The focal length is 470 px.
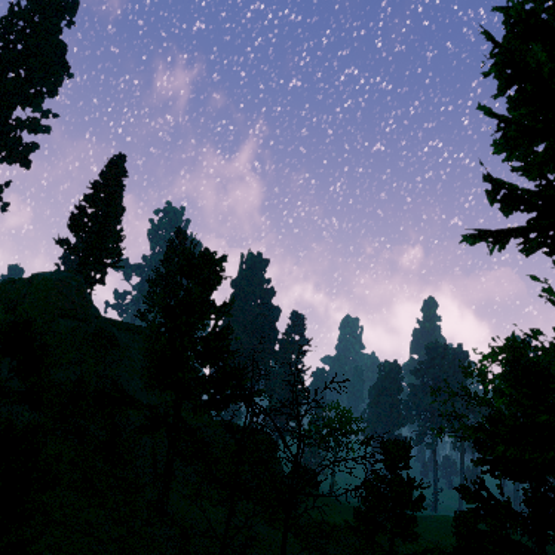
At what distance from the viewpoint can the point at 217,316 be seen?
21.7 m

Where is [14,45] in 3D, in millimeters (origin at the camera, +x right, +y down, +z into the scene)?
(-31104, -27311, 53885)

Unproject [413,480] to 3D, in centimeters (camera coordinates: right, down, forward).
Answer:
(513, 775, 1859)

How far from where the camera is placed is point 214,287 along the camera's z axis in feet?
69.1

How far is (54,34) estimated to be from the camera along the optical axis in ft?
175

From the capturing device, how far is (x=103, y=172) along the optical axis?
44.7 m

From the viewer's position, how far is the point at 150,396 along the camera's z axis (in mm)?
32058

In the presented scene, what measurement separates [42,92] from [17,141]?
1012cm

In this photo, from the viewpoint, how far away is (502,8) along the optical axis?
11694 mm

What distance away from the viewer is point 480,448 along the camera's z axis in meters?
14.8

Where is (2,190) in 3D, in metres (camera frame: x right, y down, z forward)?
(-30.52, -9.58, 50.78)

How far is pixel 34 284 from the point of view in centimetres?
3219

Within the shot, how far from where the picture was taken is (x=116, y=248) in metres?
51.5
